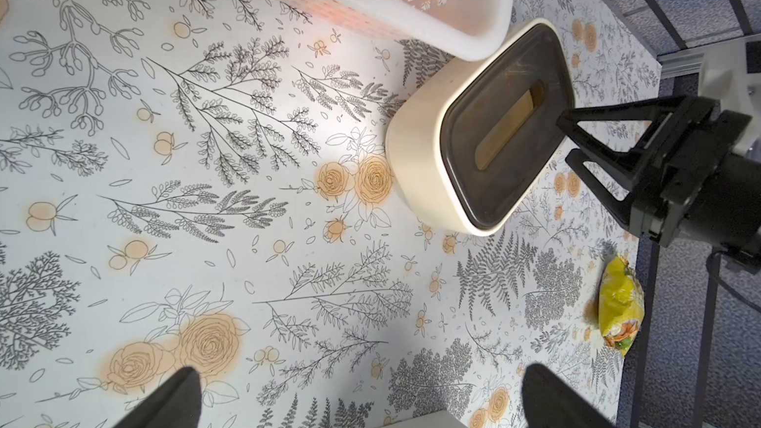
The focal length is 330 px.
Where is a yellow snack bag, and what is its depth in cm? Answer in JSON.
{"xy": [619, 295], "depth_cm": 51.8}
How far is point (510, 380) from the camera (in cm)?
42.4
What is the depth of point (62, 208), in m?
0.180
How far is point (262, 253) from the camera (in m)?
0.242
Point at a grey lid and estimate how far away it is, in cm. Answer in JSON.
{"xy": [521, 90], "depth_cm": 29.4}
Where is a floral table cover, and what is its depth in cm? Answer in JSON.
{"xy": [147, 211], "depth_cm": 20.2}
